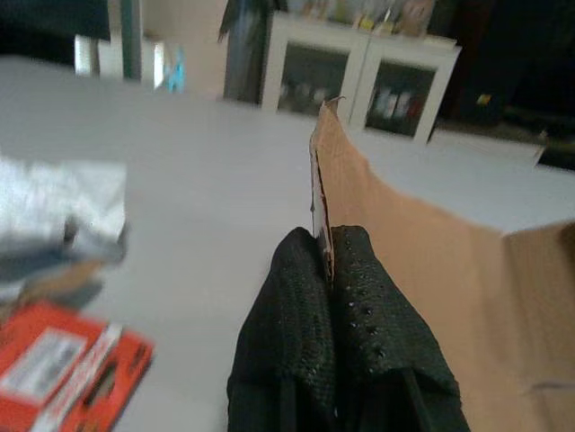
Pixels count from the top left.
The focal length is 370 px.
How far is pixel (86, 202) from me, looking through this camera (inches)? Format: JSON -> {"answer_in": 8.7}
How far is pixel (163, 347) from me, looking through this camera (inches)? Format: JSON -> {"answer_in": 7.4}
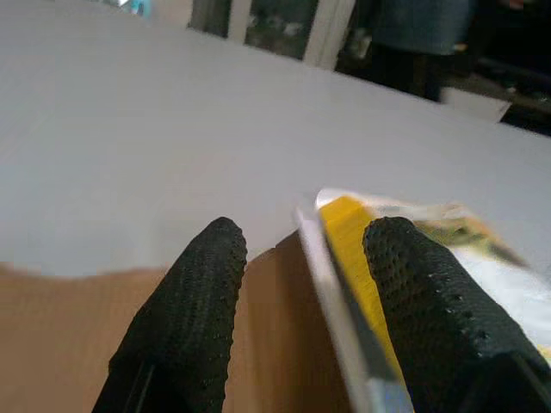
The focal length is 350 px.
How far is pixel (468, 238) from me, looking through this camera (inches)? Format: JSON -> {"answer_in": 6.6}
How far is pixel (147, 319) from me, looking through this camera (inches)? Format: JSON -> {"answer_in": 2.5}
